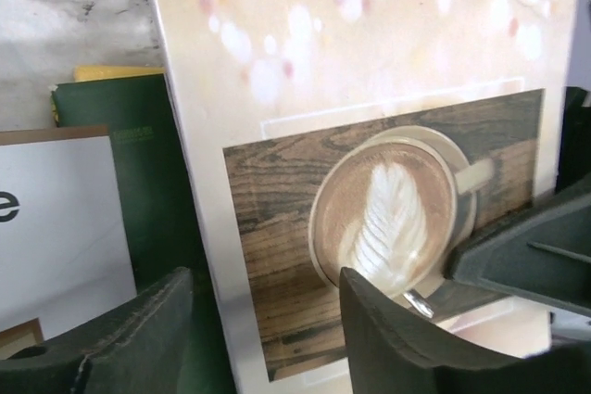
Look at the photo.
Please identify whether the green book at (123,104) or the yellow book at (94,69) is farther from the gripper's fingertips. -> yellow book
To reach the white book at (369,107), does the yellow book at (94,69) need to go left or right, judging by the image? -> right
